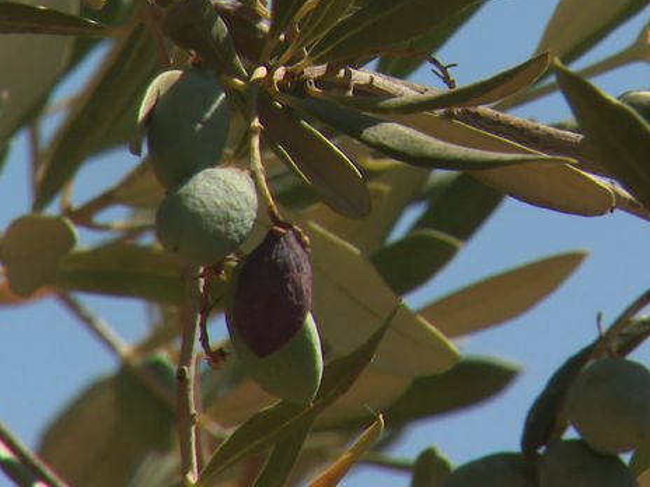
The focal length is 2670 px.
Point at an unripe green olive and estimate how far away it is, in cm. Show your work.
Pixel: (188, 128)
Edge pixels: (168, 188), (206, 72)
Size in pixels = √((206 − 168)² + (188 − 72)²) = 122 px
Actual size ≈ 2.1 cm
Distance from the camera = focal length × actual size / size in pixels = 2670 × 2.1 / 122 = 46.0 cm
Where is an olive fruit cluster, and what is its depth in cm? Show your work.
Pixel: (195, 174)
Edge pixels: (181, 72), (212, 263)
Size in pixels = √((212 − 181)² + (263 − 72)²) = 193 px
Actual size ≈ 3.3 cm
Distance from the camera = focal length × actual size / size in pixels = 2670 × 3.3 / 193 = 45.7 cm
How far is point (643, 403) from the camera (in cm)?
53.7
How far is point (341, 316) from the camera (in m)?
0.631
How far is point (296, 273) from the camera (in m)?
0.458
